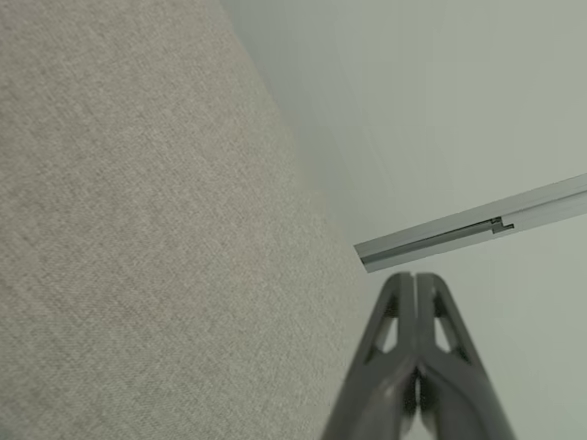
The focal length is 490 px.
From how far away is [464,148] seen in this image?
2.170ft

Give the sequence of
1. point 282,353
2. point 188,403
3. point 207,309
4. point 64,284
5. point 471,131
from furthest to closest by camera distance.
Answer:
point 471,131, point 282,353, point 207,309, point 188,403, point 64,284

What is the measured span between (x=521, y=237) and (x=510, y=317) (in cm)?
15.9

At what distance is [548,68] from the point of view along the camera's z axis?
58.2 cm

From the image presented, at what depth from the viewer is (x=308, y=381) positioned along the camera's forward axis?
11.48 inches

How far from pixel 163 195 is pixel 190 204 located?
17mm

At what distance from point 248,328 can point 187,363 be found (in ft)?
0.155

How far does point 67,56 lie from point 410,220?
0.579 m

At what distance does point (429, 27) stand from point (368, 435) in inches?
24.45

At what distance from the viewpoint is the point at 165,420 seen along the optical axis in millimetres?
201

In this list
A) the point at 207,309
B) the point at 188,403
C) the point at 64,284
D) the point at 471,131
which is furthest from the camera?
the point at 471,131

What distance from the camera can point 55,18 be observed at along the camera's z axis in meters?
0.230

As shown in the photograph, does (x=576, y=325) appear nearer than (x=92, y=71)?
No

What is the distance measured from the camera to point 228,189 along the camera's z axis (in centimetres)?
29.5

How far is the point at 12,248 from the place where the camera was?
17.9 cm

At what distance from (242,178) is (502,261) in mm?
563

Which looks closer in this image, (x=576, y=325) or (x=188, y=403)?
(x=188, y=403)

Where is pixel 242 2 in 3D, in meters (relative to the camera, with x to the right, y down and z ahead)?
(-0.058, -0.265, 0.647)

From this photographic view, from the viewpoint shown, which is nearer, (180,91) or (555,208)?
(180,91)

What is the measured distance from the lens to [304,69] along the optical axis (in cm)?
66.6

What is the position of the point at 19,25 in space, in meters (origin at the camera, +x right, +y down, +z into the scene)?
(-0.099, -0.072, 0.213)

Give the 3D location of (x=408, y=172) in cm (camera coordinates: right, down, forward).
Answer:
(16.4, -7.0, 70.0)

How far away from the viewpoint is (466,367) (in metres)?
0.074
